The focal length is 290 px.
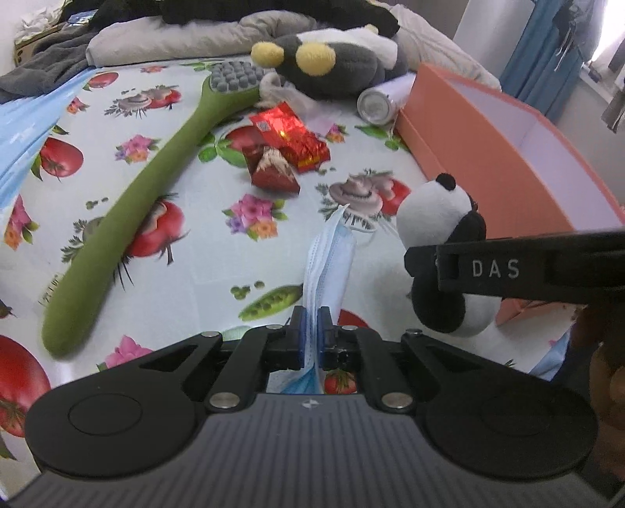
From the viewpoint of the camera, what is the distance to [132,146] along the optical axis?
0.292 metres

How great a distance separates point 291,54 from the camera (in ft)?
1.252

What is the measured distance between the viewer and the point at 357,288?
24.0cm

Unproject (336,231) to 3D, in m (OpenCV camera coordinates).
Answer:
(0.017, -0.010, 0.205)

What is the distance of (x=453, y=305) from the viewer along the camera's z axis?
0.141m

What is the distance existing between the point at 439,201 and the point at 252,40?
0.555 metres

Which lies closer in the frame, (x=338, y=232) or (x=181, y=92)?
(x=338, y=232)

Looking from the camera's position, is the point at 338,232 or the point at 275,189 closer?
the point at 338,232

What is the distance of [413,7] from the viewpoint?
157.2cm

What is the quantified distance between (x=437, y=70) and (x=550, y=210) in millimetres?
288

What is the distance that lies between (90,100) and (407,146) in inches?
20.21

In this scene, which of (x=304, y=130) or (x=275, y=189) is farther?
(x=304, y=130)

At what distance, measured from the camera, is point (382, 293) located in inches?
9.48

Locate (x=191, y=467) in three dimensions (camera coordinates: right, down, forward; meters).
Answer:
(-0.021, 0.040, 0.037)

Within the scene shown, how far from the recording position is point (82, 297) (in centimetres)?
16.0

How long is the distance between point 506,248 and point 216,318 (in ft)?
0.608

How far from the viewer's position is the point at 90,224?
0.219 metres

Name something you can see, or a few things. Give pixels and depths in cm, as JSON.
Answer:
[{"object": "blue face mask", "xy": [328, 266], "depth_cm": 18.7}, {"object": "long green massage brush", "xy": [129, 219], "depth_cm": 21.1}, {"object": "white can", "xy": [379, 104], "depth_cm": 39.5}, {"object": "bedsheet", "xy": [195, 242], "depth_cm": 23.5}]
